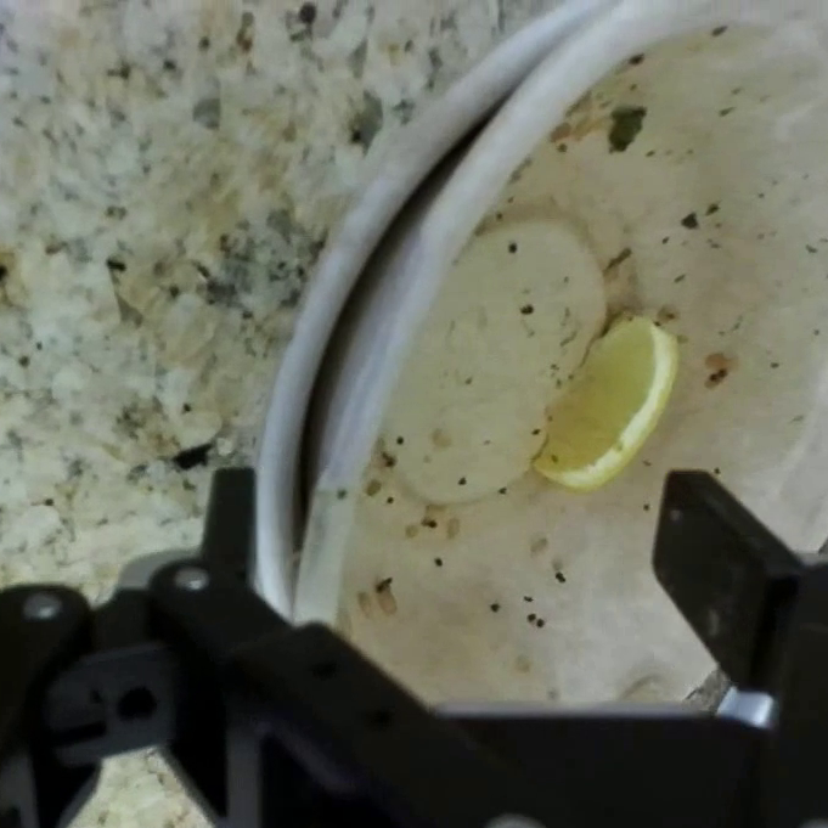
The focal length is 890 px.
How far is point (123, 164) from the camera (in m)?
0.198
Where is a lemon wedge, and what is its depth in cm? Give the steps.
Location: (603, 417)
Edge pixels: (560, 484), (660, 329)
Size in pixels = √((660 - 560)² + (484 - 329)²) = 184 px
Physical size ≈ 5.5 cm
Distance from the camera = focal length · physical size / size in pixels = 890 · 5.5 / 184 = 26.6 cm
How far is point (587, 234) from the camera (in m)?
0.252
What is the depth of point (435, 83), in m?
0.222
